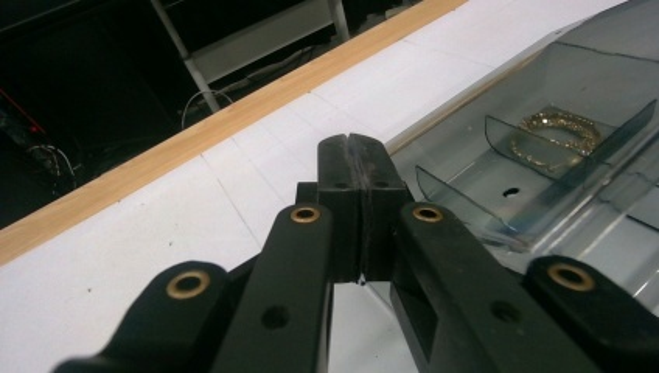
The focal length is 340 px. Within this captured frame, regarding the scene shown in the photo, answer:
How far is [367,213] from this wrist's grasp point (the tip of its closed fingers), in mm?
23

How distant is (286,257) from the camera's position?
66 millimetres

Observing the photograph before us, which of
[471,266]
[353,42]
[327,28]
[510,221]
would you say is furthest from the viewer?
[327,28]

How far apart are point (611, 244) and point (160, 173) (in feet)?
1.167

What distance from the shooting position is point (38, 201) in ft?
3.971

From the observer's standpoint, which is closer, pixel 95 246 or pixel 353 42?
pixel 95 246

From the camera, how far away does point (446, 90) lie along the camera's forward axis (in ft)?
0.920

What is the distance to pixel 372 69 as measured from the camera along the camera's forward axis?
0.336 m

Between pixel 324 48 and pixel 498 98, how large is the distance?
192.5 cm

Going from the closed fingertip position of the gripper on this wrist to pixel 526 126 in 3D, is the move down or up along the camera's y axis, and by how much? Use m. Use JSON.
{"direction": "up", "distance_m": 0.036}

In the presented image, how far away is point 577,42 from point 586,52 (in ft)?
0.036

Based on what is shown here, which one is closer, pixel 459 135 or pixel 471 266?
pixel 471 266

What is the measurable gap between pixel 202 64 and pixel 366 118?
1.414m

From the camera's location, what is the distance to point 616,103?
0.198 m

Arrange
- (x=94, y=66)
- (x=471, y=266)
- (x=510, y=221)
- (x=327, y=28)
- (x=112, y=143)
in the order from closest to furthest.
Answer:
(x=471, y=266) → (x=510, y=221) → (x=94, y=66) → (x=112, y=143) → (x=327, y=28)

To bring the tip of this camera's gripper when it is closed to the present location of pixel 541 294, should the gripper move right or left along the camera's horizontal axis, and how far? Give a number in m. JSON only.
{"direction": "right", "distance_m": 0.033}

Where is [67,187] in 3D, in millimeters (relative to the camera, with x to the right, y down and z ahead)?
(-1127, 0, 1435)

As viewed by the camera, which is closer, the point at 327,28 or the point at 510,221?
the point at 510,221

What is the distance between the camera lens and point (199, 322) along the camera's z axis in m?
0.053

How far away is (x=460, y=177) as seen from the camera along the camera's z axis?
0.211m

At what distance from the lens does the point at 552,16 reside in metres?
0.320

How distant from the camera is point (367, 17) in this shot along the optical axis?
214.2 centimetres

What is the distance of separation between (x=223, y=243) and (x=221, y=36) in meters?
1.472

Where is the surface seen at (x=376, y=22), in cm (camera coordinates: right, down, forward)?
(29.2, -103.2, 210.7)

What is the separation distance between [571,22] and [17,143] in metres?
1.800

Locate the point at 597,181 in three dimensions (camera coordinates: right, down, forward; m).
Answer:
(0.144, -0.003, 0.180)

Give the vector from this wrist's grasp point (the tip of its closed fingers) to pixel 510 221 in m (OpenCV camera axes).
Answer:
(0.092, 0.023, 0.072)
